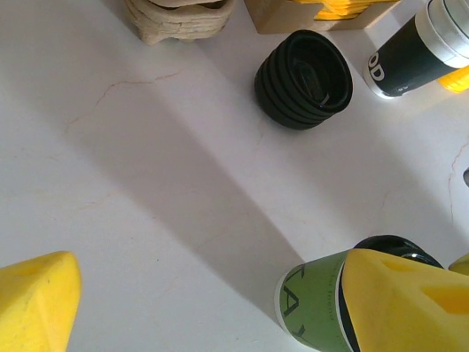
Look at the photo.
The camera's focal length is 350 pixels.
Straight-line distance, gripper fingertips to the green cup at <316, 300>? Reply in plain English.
The gap is 177 mm.
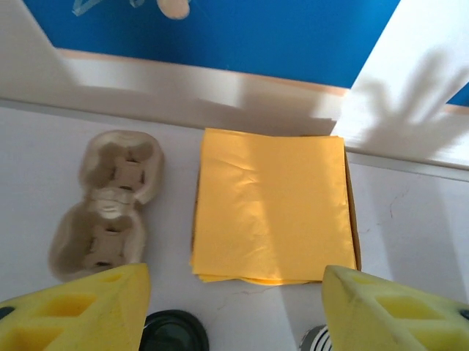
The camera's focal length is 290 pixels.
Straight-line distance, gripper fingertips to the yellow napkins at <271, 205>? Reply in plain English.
The gap is 297 mm.
